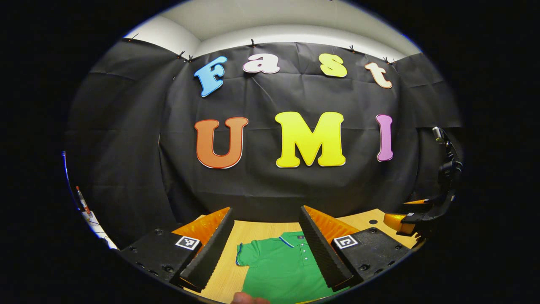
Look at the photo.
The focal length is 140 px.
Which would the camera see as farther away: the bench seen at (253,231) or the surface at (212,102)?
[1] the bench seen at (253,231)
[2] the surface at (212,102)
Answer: 2
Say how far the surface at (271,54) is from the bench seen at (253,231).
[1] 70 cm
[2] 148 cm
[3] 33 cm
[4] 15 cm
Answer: 1
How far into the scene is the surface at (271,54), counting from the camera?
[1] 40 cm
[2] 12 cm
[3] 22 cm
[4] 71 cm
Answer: 1
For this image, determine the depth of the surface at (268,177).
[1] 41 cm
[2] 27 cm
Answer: 1
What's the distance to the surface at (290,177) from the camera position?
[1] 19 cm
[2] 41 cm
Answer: 2
